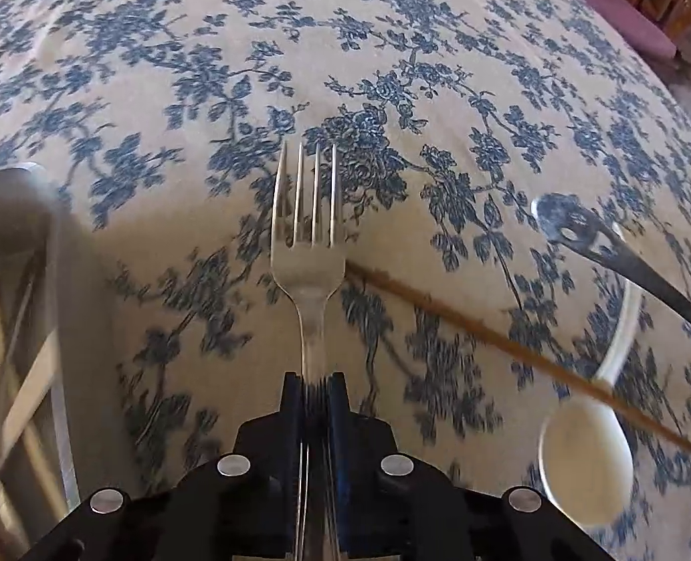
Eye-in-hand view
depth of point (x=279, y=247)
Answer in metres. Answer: The depth is 0.158 m.
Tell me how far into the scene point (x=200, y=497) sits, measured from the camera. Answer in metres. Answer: 0.066 m from the camera.
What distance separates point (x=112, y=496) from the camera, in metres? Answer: 0.064 m or so.
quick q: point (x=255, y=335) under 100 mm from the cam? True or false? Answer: False.
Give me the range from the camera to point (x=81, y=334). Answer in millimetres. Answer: Close to 105 mm.
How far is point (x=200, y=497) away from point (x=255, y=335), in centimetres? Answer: It comes to 8.7 cm.
